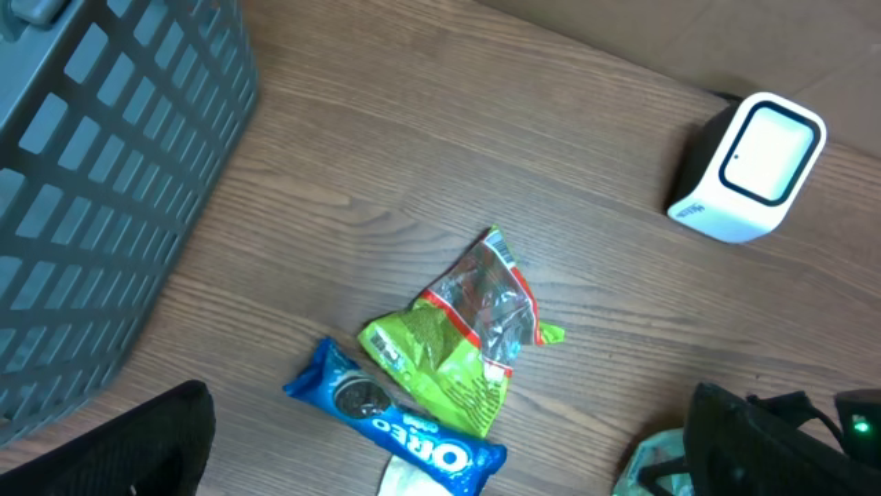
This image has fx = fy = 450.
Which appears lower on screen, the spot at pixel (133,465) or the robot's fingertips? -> In the picture, the spot at pixel (133,465) appears lower than the robot's fingertips.
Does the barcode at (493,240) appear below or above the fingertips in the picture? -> The barcode at (493,240) appears above the fingertips in the picture.
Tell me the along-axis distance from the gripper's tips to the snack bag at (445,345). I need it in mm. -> 243 mm more.
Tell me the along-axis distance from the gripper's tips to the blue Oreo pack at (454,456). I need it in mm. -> 189 mm more.
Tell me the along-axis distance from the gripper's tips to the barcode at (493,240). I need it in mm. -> 306 mm more.
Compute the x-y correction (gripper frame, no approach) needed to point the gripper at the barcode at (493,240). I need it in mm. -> Go 47 mm right and 103 mm down.
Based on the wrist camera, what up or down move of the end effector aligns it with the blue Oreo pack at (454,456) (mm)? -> Jog 249 mm down.
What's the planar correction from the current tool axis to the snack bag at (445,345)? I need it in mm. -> Go 3 mm right and 174 mm down.
